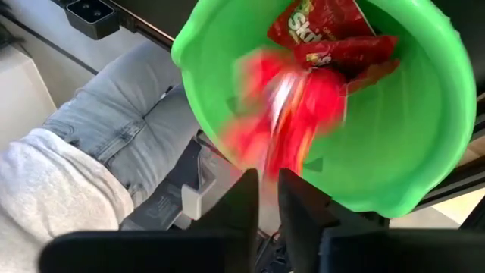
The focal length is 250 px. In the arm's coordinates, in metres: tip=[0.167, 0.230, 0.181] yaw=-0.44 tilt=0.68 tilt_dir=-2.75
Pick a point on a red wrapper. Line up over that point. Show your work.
Red wrapper: pixel (315, 20)
Spot straight below the gripper: (341, 52)
Error right in the picture ≈ -0.028 m
Error up in the picture ≈ 0.012 m
Picture right, in the arm's axes = (cos(yaw), sin(yaw)) = (cos(-0.44), sin(-0.44)) = (0.905, -0.426)
Picture up, in the arm's axes = (-sin(yaw), cos(yaw)) = (0.426, 0.905)
Move = error right × picture right + error up × picture up = -0.028 × (0.905, -0.426) + 0.012 × (0.426, 0.905) = (-0.020, 0.023) m
New position = tip + move = (0.167, 0.230) + (-0.020, 0.023) = (0.147, 0.253) m
Distance to move = √((-0.020)² + 0.023²) = 0.030 m
Already lined up (within 0.02 m)? 0.030 ≥ 0.02, so no
